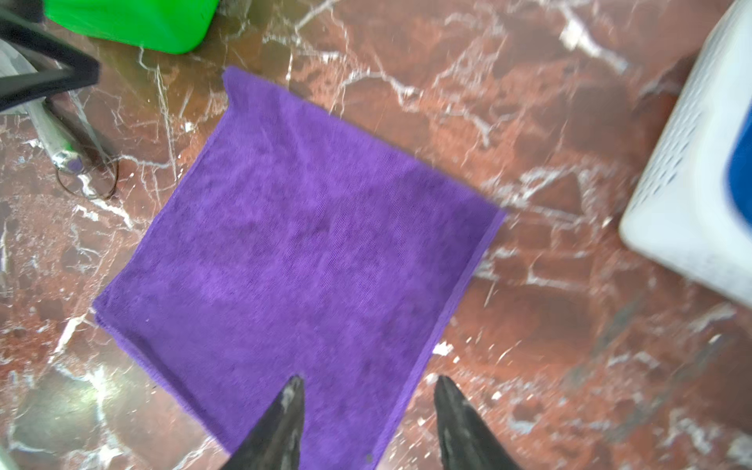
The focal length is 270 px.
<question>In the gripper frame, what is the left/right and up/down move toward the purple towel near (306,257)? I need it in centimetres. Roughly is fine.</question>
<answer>Shift 5 cm left and 4 cm down.</answer>
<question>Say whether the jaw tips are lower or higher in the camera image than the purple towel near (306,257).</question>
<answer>The jaw tips are lower in the camera image.</answer>
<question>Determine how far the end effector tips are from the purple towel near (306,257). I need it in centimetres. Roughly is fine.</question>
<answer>It measures 16 cm.</answer>
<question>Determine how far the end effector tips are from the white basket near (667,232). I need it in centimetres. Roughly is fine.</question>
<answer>It measures 23 cm.</answer>
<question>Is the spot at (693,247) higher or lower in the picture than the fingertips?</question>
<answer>The spot at (693,247) is higher in the picture.</answer>
